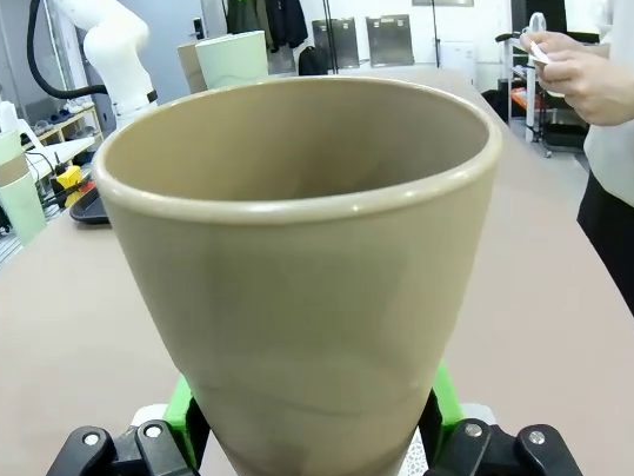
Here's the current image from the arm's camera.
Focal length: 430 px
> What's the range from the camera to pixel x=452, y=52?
~3.68 m
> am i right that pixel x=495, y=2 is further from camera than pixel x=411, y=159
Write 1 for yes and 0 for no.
1
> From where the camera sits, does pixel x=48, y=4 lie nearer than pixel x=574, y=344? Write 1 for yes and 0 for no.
0
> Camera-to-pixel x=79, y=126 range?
~3.24 m
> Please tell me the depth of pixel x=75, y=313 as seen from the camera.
~0.31 m
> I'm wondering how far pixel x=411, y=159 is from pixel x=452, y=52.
~4.18 m
